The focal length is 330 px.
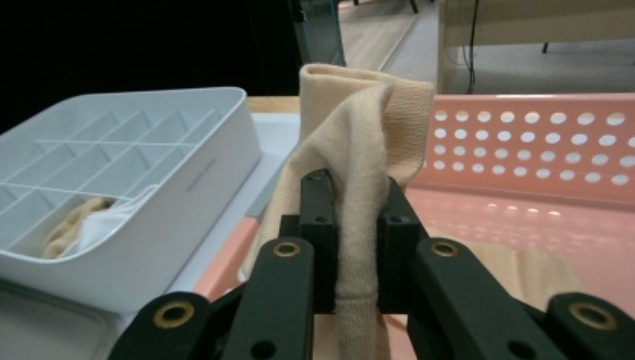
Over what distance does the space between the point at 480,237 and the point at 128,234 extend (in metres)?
0.25

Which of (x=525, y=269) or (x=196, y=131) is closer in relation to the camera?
(x=525, y=269)

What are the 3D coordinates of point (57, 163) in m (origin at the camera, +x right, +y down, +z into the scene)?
(-0.315, -0.020, 0.399)

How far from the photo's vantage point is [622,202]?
235 mm

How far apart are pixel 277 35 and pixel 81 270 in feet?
4.54

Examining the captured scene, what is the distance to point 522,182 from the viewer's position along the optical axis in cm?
25.7

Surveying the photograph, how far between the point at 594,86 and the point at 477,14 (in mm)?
776

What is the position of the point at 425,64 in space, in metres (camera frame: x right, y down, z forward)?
(0.681, -0.729, 2.087)

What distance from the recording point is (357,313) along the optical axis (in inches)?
2.78

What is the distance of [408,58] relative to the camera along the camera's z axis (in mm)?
2212

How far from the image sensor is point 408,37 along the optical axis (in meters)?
2.53

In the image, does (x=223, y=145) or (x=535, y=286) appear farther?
(x=223, y=145)

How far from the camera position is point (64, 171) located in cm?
35.5

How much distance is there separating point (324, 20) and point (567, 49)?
1389mm

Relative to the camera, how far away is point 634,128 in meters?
0.21

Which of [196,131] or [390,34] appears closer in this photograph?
[196,131]

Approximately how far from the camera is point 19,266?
0.23 m
